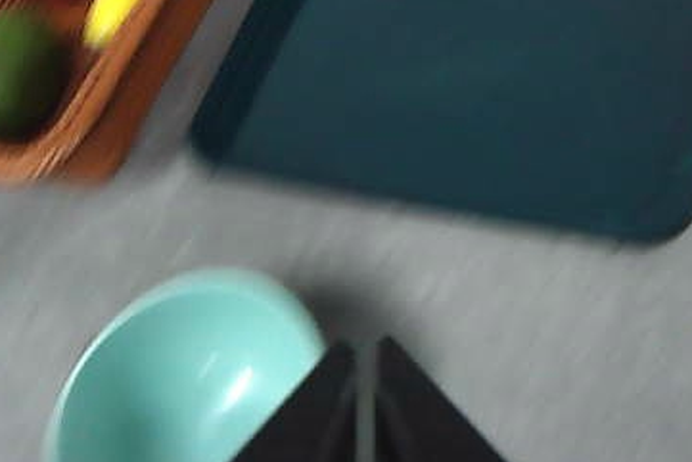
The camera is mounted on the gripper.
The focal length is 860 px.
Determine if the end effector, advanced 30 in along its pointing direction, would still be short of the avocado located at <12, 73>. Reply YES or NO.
NO.
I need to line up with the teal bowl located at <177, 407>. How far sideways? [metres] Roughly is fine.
Left: 0.08 m.
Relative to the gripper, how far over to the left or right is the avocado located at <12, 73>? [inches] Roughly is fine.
Left: 8 in.
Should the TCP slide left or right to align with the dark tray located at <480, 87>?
Right.
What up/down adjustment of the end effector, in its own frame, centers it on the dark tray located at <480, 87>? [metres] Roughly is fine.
Down: 0.05 m.
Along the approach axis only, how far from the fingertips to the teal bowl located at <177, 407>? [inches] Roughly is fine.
8 in.
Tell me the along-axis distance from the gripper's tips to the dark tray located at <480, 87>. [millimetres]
305 mm.
